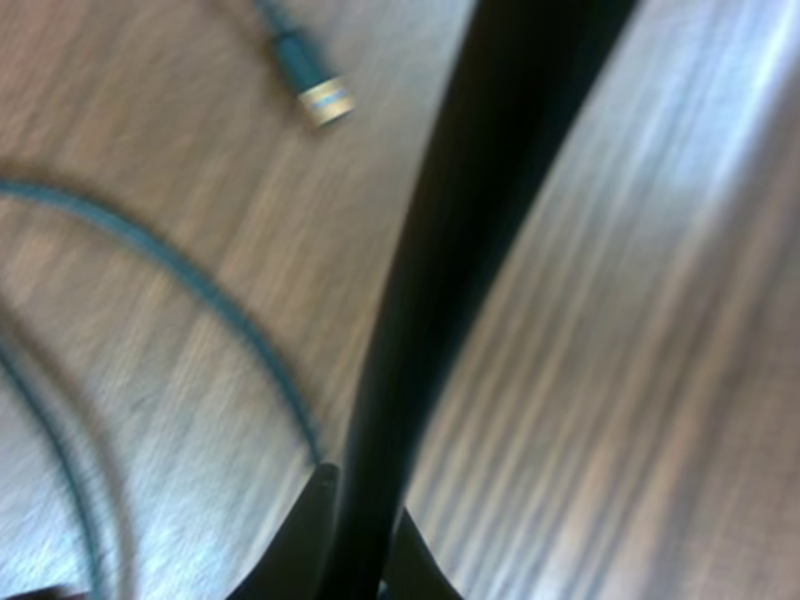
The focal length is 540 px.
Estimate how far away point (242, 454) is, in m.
0.179
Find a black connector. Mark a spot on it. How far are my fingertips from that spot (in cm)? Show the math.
Where the fingertips would meet: at (350, 492), depth: about 9.5 cm
Black connector: at (319, 90), depth: about 17.5 cm
Forward = object depth - fingertip depth = 17.5 - 9.5 = 8.0 cm
Right of the fingertips: about -1.1 cm
Down from the fingertips: about -10.2 cm
Straight-line distance = sqrt(forward^2 + right^2 + down^2) = sqrt(8.0^2 + (-1.1)^2 + (-10.2)^2) = 13.0 cm
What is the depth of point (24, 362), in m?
0.175
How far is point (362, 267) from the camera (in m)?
0.184
